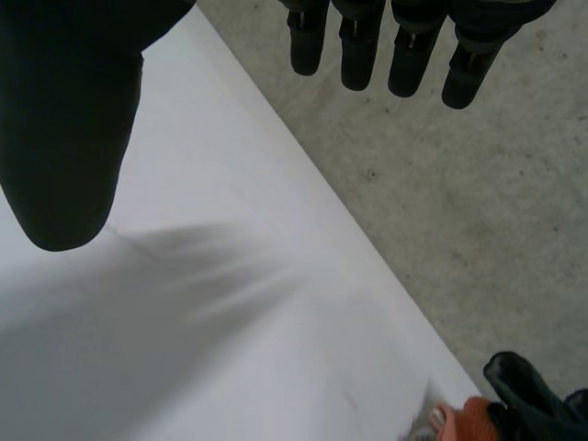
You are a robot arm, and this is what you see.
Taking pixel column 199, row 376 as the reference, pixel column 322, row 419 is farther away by 5.5 centimeters.
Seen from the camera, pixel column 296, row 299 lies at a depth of 33.1 centimeters.
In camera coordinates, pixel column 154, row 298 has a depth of 21.0 centimeters.
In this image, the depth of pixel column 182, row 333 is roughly 20.9 centimeters.
